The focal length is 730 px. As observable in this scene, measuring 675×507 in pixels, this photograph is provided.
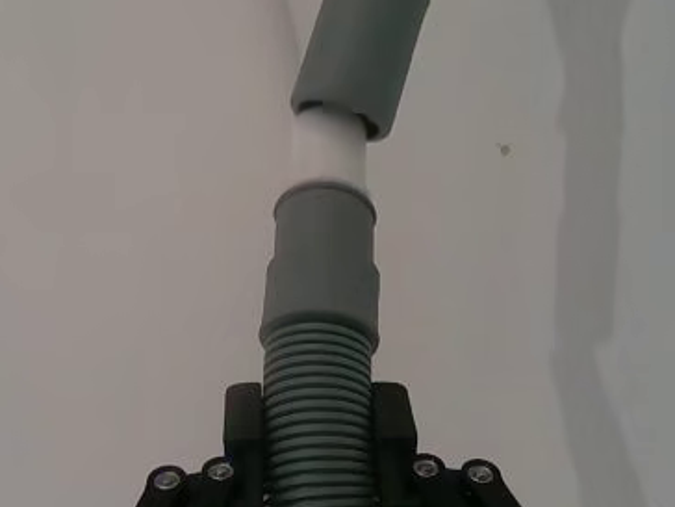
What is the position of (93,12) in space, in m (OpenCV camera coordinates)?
(-0.161, -0.159, 0.488)

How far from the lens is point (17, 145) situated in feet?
1.455

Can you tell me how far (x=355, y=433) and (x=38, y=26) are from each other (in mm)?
416

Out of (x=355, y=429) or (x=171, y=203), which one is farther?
(x=171, y=203)

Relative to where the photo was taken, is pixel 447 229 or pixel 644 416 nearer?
pixel 644 416

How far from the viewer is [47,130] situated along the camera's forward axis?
455 mm

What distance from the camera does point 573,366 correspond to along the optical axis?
260 millimetres

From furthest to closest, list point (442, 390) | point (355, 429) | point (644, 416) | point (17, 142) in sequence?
point (17, 142) > point (442, 390) > point (644, 416) > point (355, 429)

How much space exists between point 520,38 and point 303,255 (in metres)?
0.176

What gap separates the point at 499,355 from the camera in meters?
0.293

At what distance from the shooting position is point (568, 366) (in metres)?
0.262

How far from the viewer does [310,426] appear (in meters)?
0.155

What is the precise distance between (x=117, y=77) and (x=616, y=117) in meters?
0.337

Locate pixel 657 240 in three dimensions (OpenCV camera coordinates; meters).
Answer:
(0.101, -0.004, 0.239)

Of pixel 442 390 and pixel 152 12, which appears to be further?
pixel 152 12

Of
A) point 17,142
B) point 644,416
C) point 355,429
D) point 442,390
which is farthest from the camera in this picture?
point 17,142

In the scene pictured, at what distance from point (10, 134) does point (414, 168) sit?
255mm

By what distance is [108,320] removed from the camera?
1.402 feet

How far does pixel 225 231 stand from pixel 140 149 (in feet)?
0.251

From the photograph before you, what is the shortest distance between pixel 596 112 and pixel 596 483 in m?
0.129

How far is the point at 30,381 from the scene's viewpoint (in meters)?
0.398

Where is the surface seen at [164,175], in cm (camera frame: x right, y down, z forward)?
(-11.4, -5.1, 48.0)

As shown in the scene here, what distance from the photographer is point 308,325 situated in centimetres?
16.5
